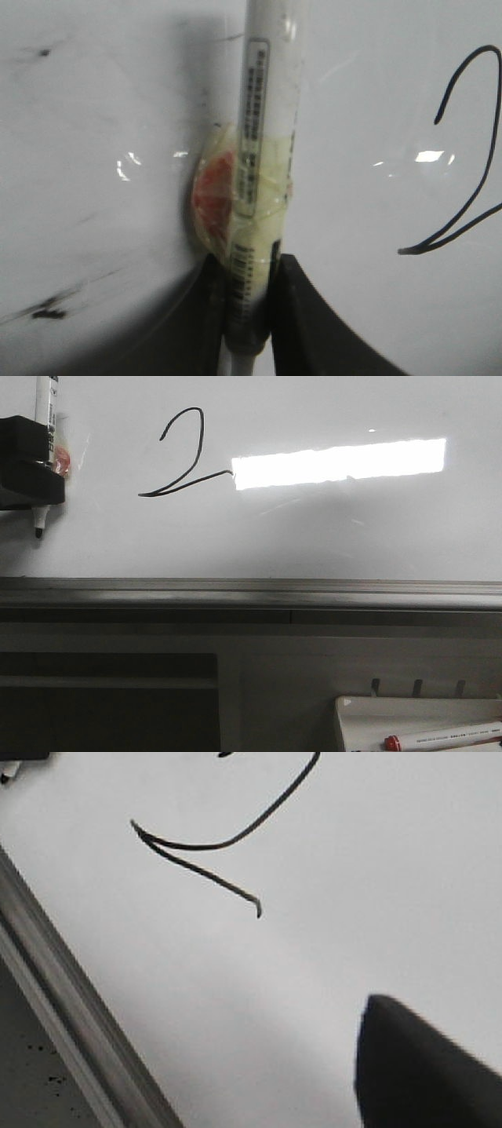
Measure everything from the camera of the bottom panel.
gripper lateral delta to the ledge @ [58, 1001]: left by 5.3 cm
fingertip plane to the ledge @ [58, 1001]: 18.0 cm
